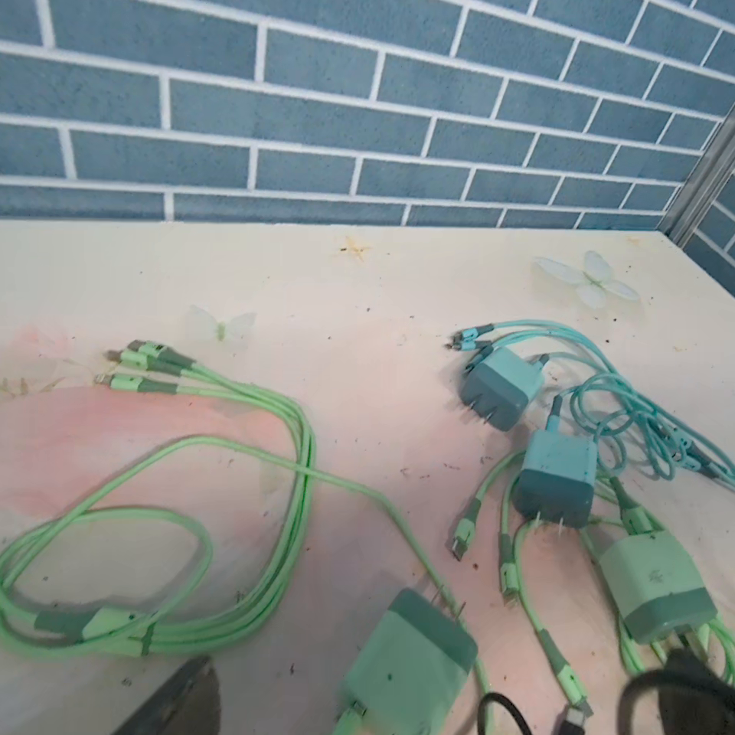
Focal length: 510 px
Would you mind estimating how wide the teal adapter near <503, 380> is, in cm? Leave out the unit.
4
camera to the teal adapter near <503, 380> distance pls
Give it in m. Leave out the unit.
0.34
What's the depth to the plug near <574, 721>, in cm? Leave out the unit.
24
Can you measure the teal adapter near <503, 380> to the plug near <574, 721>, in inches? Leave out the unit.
7
